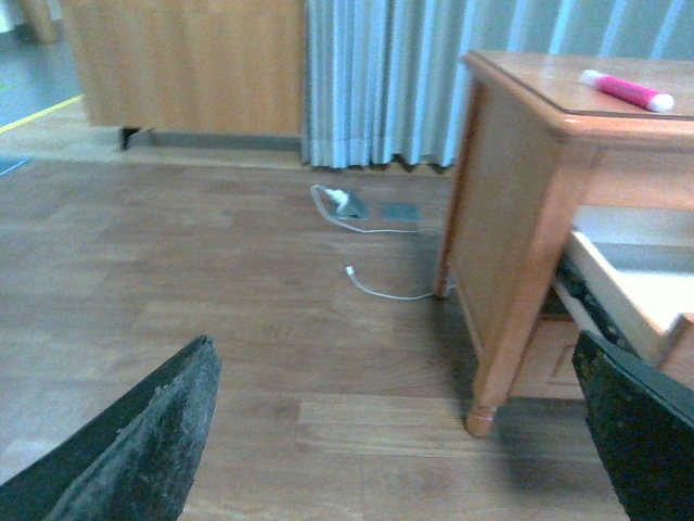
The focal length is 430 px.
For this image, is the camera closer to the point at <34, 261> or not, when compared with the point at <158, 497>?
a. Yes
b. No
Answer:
b.
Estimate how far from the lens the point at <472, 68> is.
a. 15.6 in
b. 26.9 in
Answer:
b.
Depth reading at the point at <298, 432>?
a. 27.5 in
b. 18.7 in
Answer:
a.
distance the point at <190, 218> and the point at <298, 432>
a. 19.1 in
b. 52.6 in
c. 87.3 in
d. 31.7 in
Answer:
d.
